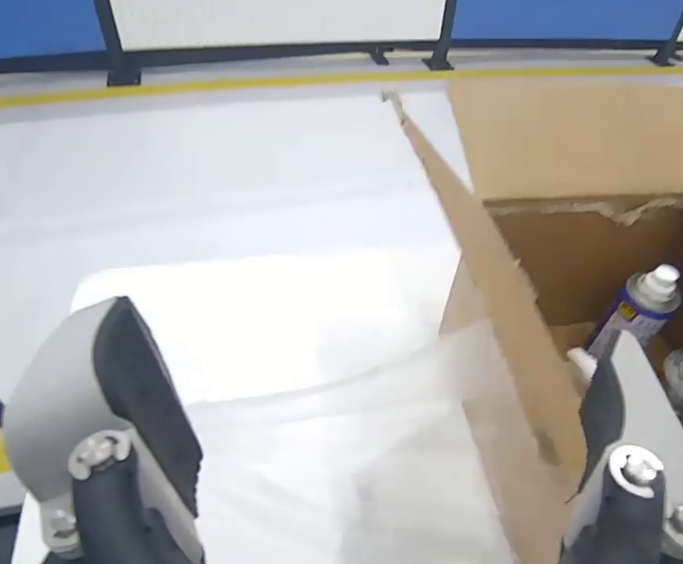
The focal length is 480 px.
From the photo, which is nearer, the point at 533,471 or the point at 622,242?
the point at 533,471

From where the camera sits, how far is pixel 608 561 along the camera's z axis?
0.06 metres

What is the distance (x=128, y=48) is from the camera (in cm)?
206.4

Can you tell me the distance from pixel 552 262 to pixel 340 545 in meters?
0.28

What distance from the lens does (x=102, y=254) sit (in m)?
1.39

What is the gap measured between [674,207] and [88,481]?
437 mm

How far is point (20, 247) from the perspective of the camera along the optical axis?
1.39m

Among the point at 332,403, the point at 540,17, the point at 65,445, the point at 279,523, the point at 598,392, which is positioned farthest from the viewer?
the point at 540,17

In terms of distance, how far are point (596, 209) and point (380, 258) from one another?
0.791ft

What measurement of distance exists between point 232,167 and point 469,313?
1.50m

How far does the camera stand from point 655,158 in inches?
14.93

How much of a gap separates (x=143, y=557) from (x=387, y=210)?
5.132 feet

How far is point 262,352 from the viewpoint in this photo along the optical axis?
0.45m

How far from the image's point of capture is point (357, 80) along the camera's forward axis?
2251 millimetres

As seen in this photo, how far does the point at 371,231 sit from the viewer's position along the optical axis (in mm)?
1520

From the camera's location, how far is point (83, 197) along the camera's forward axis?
1565 mm

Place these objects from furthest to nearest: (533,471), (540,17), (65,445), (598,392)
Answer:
(540,17) → (533,471) → (598,392) → (65,445)

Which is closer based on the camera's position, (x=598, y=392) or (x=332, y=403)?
(x=598, y=392)

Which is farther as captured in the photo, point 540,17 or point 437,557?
point 540,17

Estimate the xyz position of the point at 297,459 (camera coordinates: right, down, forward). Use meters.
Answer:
(-0.035, 0.142, 0.375)

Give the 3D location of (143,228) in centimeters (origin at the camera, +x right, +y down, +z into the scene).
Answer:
(-59.5, -16.1, 148.1)

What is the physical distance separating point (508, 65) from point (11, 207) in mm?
2257

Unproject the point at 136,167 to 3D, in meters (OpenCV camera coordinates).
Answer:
(-0.703, -0.393, 1.697)
